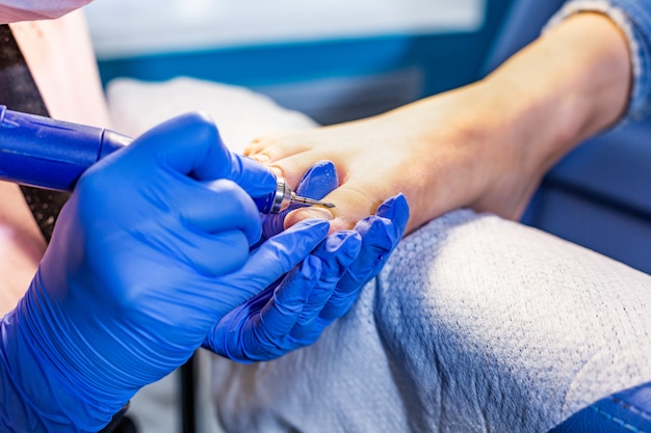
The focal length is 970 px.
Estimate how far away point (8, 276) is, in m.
0.566
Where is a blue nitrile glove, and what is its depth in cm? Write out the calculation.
Pixel: (320, 299)
Edges: (235, 359), (397, 195)
Size in the image = √((397 - 235)² + (359 - 195)²) = 231 px
True size ≈ 13.0 cm
Depth = focal length · true size / size in the image = 970 · 13.0 / 231 = 54.6 cm
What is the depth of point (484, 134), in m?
0.712
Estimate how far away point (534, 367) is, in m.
0.501
